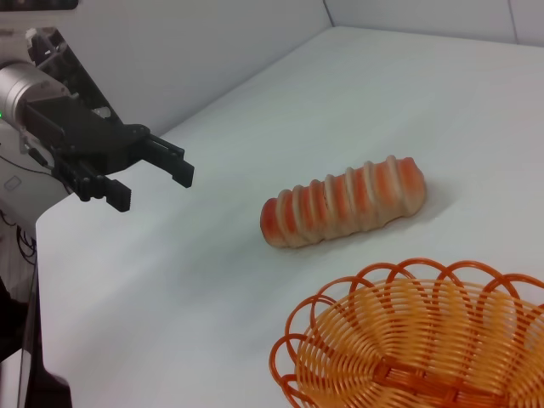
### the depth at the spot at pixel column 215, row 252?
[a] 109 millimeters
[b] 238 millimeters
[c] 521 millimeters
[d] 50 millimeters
c

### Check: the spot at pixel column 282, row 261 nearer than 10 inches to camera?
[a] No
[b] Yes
a

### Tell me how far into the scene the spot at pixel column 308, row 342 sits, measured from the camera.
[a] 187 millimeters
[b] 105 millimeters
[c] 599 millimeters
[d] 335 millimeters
d

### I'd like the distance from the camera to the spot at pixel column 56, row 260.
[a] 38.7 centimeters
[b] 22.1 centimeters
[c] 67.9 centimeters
c

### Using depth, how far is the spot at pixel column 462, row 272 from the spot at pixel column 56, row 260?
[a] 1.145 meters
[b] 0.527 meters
b

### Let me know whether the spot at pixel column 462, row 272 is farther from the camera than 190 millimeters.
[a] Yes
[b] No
a

